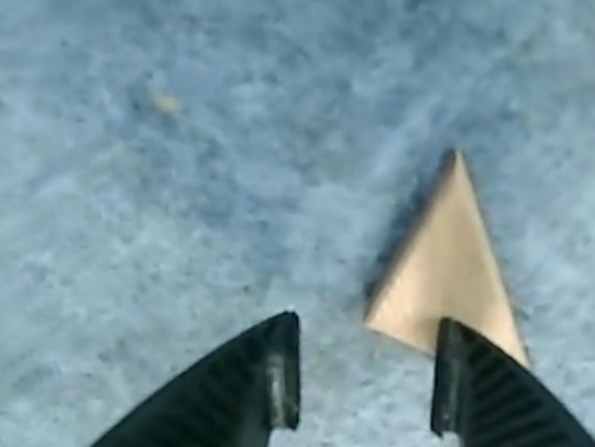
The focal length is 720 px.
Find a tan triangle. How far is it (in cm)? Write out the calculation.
Pixel: (449, 257)
Opposite edges: (368, 297), (495, 256)
Apparent size = √((495 - 368)² + (297 - 256)²) = 133 px
True size ≈ 2.3 cm
Distance from the camera = focal length × true size / apparent size = 720 × 2.3 / 133 = 12.5 cm
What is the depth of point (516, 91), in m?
0.105
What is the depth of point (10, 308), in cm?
13.6
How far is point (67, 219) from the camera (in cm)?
12.5
